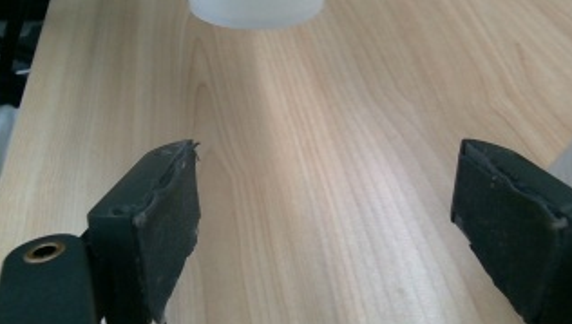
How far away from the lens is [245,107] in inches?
10.02

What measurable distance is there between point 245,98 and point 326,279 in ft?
0.422

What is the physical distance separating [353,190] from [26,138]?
208 millimetres

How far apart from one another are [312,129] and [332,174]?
0.113 ft

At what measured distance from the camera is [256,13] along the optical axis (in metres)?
0.133

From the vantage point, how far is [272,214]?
8.32 inches

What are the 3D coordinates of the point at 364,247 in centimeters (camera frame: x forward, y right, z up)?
(19.8, 3.9, -4.2)

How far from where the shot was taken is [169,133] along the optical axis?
0.811 ft

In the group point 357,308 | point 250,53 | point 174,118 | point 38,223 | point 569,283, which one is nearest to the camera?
point 569,283

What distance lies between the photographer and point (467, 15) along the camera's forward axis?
0.963 feet

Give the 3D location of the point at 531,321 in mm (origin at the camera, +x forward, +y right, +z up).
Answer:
(73, 46, -30)

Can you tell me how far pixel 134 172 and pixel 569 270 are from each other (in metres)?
0.084

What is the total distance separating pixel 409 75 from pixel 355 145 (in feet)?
0.234

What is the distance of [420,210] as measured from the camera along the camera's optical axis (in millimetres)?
207

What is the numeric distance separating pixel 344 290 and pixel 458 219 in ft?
0.324

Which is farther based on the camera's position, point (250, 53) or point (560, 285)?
point (250, 53)

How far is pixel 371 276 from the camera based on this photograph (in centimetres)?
19.0

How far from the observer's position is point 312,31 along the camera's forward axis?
293 millimetres

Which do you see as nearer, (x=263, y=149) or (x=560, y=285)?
(x=560, y=285)

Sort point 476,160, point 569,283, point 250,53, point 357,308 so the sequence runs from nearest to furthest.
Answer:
1. point 569,283
2. point 476,160
3. point 357,308
4. point 250,53

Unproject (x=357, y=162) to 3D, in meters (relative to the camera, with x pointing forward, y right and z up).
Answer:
(0.226, 0.041, 0.000)

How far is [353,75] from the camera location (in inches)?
10.44

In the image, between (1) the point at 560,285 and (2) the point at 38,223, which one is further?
(2) the point at 38,223
